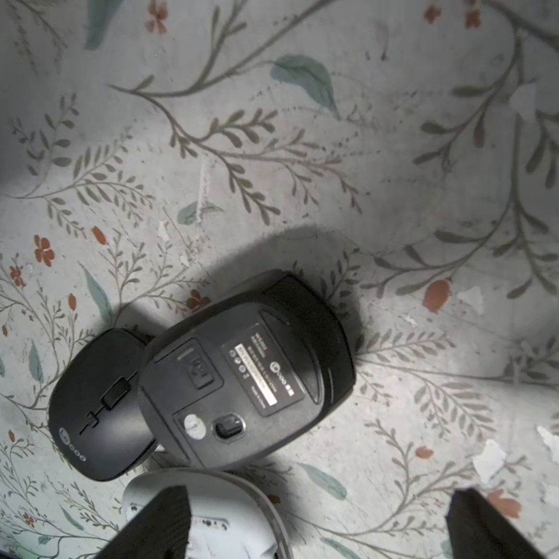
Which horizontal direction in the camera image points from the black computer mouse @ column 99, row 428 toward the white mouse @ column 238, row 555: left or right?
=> Right
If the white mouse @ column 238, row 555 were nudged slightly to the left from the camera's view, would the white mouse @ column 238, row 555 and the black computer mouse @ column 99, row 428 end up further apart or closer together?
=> Closer together
